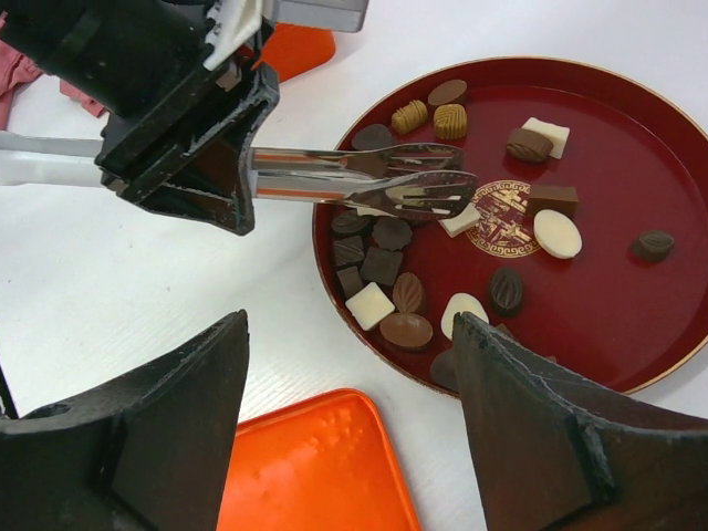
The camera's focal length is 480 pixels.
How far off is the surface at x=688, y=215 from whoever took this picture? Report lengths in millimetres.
It's 346 millimetres away.
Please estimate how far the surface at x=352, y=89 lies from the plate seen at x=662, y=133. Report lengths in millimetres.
It comes to 271 millimetres.
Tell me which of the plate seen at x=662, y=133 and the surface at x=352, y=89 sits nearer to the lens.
The plate seen at x=662, y=133.
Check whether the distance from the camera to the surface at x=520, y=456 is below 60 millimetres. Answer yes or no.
No.
